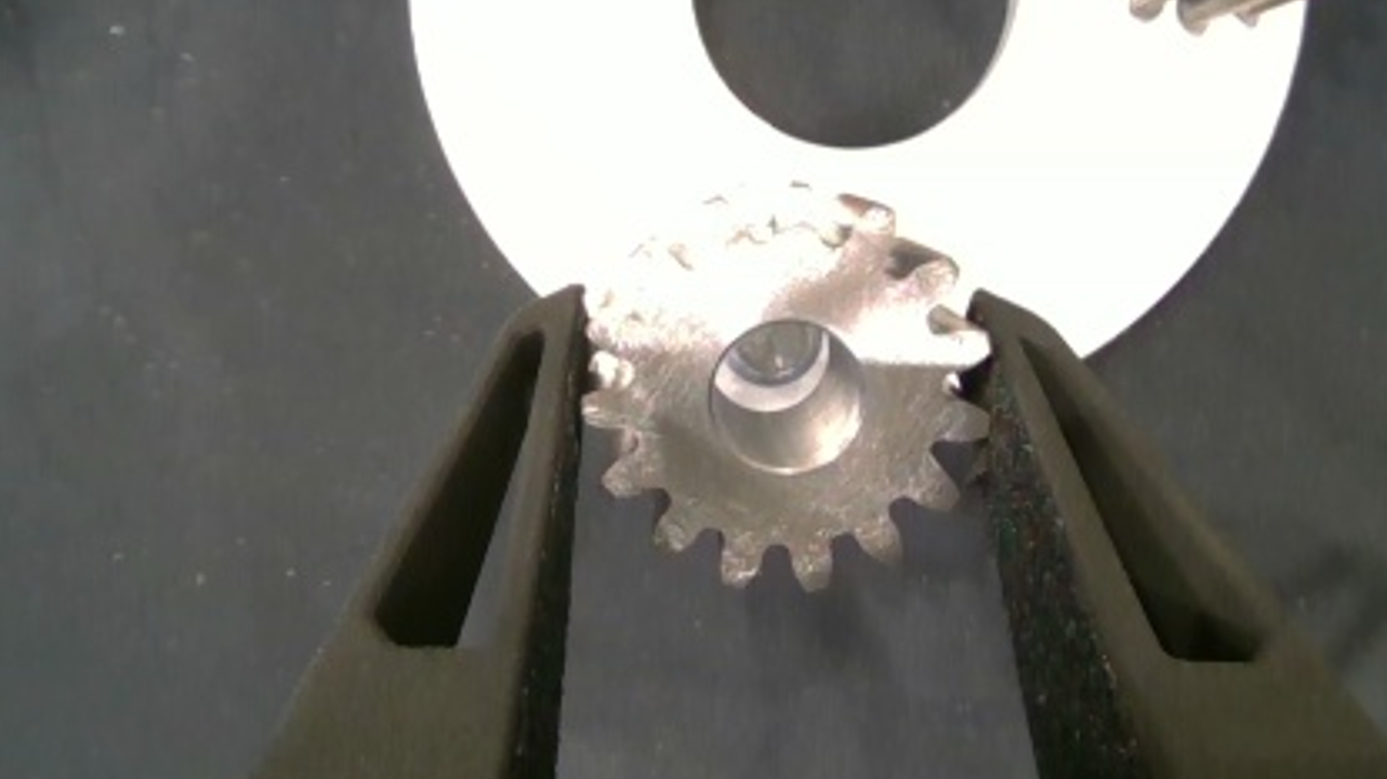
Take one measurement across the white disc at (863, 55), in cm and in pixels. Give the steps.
Actual span ≈ 13.7 cm
Endpoints: (419, 55), (1295, 55)
Span in pixels = 1295 − 419 = 876 px
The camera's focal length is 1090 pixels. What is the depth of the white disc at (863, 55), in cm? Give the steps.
Depth = focal length × actual span ÷ span in pixels = 1090 × 13.7 ÷ 876 = 17.0 cm
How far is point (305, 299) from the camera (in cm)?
18.4
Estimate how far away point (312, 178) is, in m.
0.181
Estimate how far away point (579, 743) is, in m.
0.192
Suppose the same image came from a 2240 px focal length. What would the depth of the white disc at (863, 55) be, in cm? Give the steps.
Depth = focal length × actual span ÷ span in pixels = 2240 × 13.7 ÷ 876 = 35.0 cm
